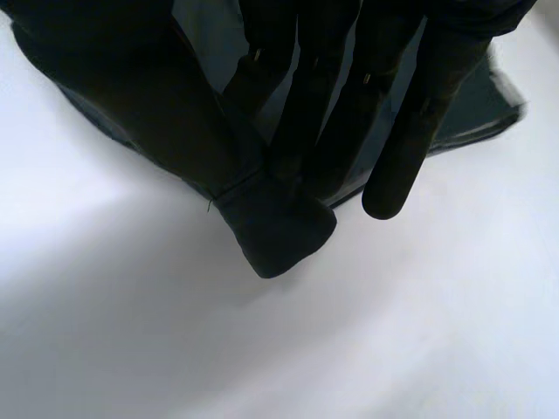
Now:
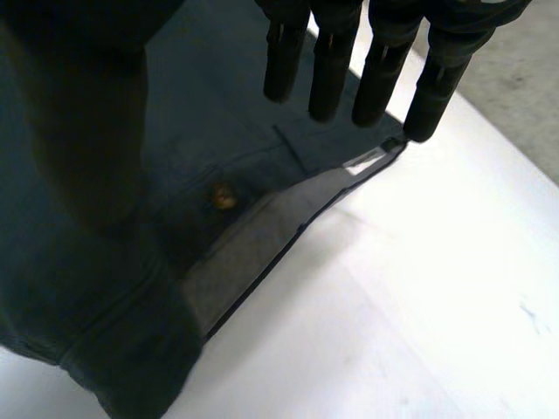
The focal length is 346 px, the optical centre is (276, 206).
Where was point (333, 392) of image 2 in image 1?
[362, 314]
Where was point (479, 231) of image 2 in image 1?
[542, 203]
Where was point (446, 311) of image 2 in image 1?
[486, 270]
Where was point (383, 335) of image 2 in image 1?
[418, 278]
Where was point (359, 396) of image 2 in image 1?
[384, 323]
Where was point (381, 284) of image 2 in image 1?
[426, 233]
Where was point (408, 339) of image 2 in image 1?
[441, 286]
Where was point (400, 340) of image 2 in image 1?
[433, 285]
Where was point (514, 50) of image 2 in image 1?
out of view
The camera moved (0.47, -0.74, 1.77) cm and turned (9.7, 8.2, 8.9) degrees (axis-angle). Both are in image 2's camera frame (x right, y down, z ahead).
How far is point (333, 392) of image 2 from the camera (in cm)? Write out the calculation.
In image 1: (362, 314)
Lens distortion: small
Without the rotation = (362, 314) rotated by (-9.7, -8.2, -8.9) degrees = (336, 366)
Shift in y = 366 − 392 = -26 px
Pixels from centre = 366 − 206 = 160 px
Depth = (focal length × move down − pixels from centre × move ahead) ÷ shift = (346 × (-0.74) − 160 × 1.77) ÷ (-26) = (-256.04 − 283.2) ÷ (-26) = -539.24 ÷ (-26) = 20.7 cm
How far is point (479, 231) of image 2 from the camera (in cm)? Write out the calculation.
In image 1: (542, 203)
Lens distortion: small
Without the rotation = (542, 203) rotated by (-9.7, -8.2, -8.9) degrees = (472, 225)
Shift in x = 472 − 479 = -7 px, too small to triangulate
Estimated depth ≈ 37.8 cm
